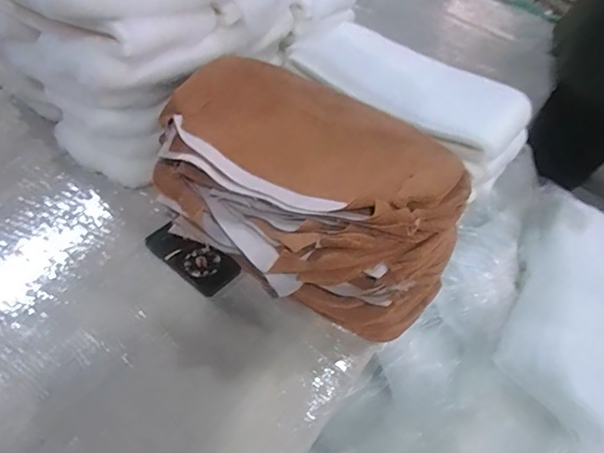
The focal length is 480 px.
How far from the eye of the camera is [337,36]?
100.7cm

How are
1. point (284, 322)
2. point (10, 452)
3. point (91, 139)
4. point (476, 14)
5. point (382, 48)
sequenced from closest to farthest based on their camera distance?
point (10, 452)
point (284, 322)
point (91, 139)
point (382, 48)
point (476, 14)

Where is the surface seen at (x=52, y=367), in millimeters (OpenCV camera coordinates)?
(-357, 201, 692)

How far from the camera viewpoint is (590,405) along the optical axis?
3.206ft

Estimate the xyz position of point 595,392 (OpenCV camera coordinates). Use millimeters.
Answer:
(601, 340, 992)

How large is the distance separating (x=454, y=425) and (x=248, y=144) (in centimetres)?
65.8

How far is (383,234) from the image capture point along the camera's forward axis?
640mm

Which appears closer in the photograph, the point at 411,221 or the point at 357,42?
the point at 411,221

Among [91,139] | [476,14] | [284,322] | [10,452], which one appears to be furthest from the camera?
[476,14]

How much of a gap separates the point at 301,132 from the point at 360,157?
0.338 ft

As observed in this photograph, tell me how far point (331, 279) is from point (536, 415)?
58.7 centimetres

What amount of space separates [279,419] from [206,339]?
0.161m

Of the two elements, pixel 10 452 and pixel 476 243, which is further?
pixel 476 243

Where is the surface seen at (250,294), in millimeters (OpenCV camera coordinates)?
(-83, 109, 779)

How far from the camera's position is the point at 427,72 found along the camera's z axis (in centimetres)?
98.4

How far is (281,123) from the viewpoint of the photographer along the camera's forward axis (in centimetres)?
77.5

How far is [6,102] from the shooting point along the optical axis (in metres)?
1.075

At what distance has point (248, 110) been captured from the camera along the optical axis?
76.9 centimetres

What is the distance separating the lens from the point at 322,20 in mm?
1049

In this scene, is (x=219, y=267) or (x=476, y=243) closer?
(x=219, y=267)

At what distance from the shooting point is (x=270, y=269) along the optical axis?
2.112 ft

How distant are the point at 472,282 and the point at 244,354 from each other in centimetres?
53.4

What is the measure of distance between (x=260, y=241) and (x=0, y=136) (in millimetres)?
679
